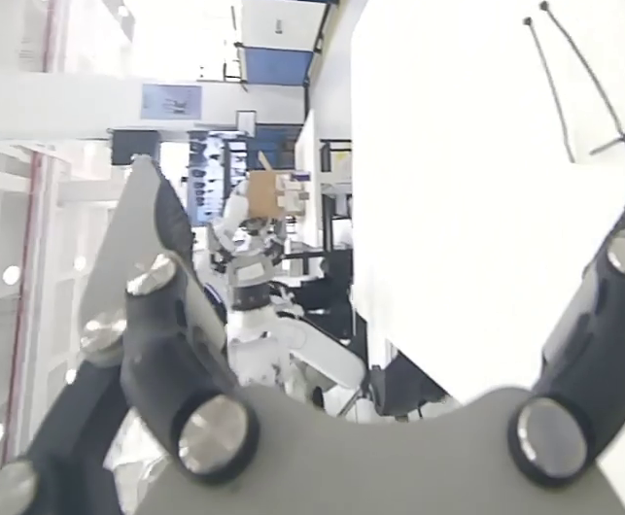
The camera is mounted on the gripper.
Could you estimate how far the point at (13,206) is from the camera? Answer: The camera is 487.8cm from the point at (13,206).
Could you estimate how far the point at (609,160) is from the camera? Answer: The camera is 20.7cm from the point at (609,160).
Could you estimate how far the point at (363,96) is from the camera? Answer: The camera is 79.7cm from the point at (363,96).
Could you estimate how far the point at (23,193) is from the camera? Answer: The camera is 494.4cm from the point at (23,193).
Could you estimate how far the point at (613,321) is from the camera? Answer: The camera is 6.7cm from the point at (613,321).
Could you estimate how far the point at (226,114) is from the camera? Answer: The camera is 430.0cm from the point at (226,114).
